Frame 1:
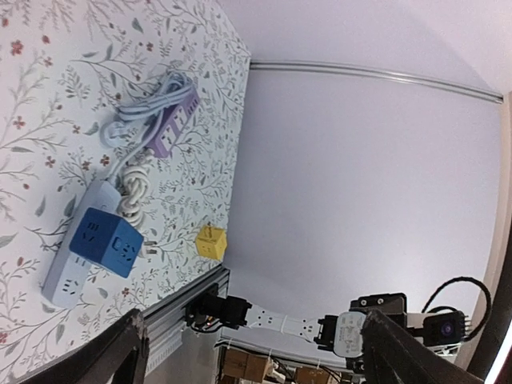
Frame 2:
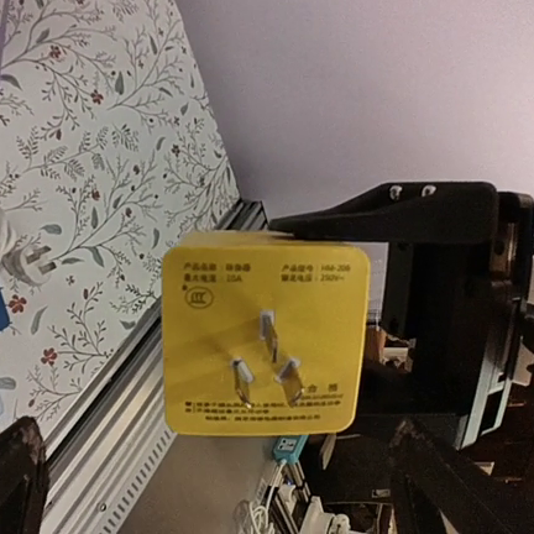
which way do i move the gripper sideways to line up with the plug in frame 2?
left
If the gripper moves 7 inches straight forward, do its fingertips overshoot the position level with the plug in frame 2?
no
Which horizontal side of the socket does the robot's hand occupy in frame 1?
right
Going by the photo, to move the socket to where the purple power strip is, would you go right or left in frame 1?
right
